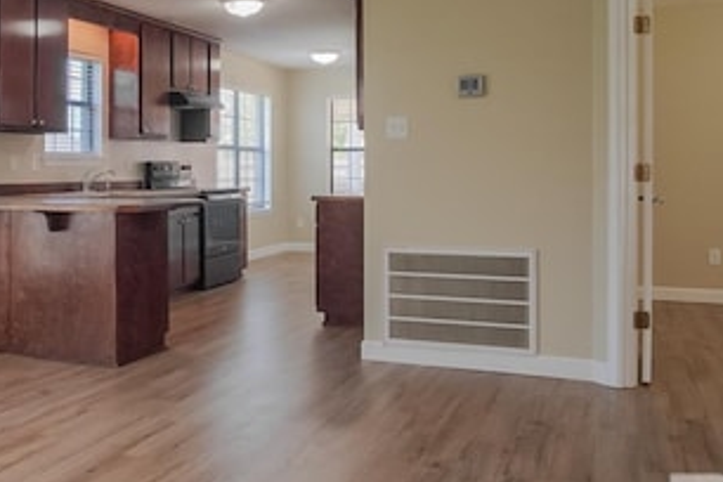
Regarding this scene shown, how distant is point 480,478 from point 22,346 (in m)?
2.75

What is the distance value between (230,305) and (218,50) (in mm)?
3022

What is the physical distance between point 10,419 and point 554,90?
3105 millimetres

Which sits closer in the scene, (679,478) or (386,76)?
(679,478)

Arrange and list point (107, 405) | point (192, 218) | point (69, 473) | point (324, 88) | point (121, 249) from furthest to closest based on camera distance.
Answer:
point (324, 88) > point (192, 218) > point (121, 249) > point (107, 405) > point (69, 473)

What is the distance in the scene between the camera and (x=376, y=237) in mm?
4706

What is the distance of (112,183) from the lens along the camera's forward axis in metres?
6.68

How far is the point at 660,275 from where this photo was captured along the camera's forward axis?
719 cm

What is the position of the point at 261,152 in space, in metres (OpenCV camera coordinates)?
(-1.29, -1.13, 10.12)

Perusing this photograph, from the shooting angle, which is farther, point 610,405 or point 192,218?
point 192,218

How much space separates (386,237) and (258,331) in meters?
1.25

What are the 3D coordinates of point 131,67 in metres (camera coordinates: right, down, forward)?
(-1.98, -1.49, 6.62)

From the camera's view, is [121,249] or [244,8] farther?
[244,8]

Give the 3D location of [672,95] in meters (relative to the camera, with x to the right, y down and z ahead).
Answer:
(2.43, -1.19, 6.96)

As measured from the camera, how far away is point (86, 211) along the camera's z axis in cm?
420

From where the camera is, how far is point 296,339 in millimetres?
5212

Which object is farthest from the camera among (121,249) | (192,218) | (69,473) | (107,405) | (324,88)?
(324,88)

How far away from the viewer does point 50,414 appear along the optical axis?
11.3ft

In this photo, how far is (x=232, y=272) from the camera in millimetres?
7617

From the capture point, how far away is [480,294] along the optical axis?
180 inches

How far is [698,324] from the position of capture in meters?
6.08

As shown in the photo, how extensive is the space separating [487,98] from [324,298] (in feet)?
6.36

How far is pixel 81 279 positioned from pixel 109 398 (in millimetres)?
852
